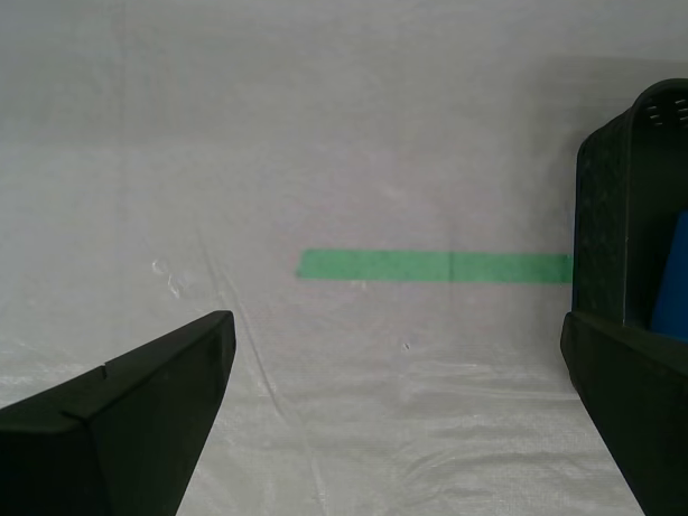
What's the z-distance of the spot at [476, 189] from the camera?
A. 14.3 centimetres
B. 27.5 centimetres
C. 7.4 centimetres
B

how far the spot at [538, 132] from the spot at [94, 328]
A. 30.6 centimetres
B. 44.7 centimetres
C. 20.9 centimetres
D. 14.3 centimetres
A

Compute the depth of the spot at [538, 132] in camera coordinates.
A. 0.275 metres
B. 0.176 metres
A

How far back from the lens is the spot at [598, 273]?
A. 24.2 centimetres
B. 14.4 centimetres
A

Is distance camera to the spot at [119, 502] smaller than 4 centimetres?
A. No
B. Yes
A

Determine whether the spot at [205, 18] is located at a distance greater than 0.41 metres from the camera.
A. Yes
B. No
B

